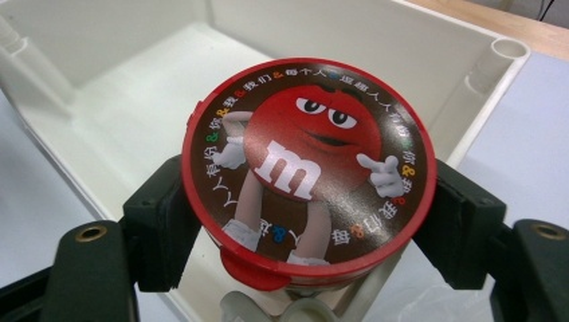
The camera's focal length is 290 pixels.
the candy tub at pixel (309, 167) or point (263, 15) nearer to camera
the candy tub at pixel (309, 167)
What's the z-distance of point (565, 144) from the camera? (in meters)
0.214 meters
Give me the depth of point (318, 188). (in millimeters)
74 millimeters
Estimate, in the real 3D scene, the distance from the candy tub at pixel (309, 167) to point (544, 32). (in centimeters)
40.4 centimeters
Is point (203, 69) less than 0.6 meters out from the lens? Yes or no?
yes
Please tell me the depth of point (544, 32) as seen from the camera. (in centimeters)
32.4 centimeters
